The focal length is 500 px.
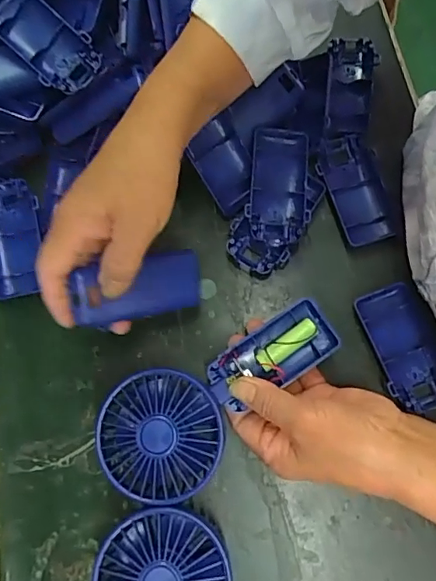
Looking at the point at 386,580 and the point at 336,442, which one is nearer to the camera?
the point at 336,442

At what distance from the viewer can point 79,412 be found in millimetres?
393

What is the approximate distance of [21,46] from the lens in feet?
1.25

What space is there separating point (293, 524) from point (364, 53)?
15.52 inches

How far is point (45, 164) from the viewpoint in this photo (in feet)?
1.39

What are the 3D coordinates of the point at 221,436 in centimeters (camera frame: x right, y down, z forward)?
(0.3, 9.7, 34.2)

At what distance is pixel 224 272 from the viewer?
1.365 ft

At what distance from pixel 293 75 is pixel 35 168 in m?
0.23

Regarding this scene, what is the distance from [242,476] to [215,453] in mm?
49

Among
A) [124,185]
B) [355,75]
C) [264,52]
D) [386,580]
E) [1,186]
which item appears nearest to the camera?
[124,185]

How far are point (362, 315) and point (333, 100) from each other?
0.19 meters

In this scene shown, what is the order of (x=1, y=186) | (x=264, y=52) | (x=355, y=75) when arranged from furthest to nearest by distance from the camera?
(x=355, y=75) > (x=1, y=186) > (x=264, y=52)

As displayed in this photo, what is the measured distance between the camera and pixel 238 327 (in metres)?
0.41

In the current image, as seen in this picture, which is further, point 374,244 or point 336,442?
point 374,244

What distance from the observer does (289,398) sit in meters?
0.33

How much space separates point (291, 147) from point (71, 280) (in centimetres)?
20.9

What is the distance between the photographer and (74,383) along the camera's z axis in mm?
398

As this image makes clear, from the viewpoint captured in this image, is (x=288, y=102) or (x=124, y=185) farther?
(x=288, y=102)

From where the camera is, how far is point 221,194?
0.41 metres

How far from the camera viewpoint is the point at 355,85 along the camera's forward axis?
1.419 feet

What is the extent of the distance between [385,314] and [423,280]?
5.6cm

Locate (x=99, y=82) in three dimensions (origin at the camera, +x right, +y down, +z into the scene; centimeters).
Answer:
(-9.3, -16.3, 39.0)

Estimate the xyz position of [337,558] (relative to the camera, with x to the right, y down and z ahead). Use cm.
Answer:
(8.5, 18.9, 36.3)
